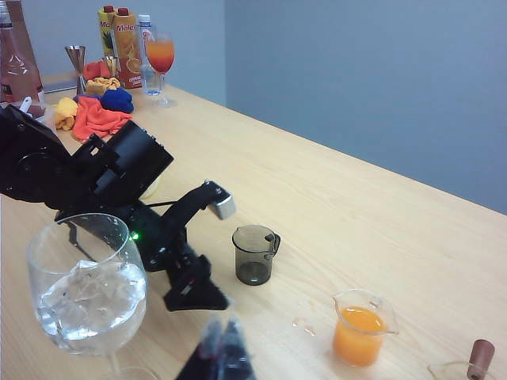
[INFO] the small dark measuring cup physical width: 5.0 cm
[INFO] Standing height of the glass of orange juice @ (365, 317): 5.3 cm
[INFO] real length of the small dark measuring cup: 8.1 cm
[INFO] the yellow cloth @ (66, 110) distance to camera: 86.8 cm
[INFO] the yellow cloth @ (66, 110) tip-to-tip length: 8.1 cm
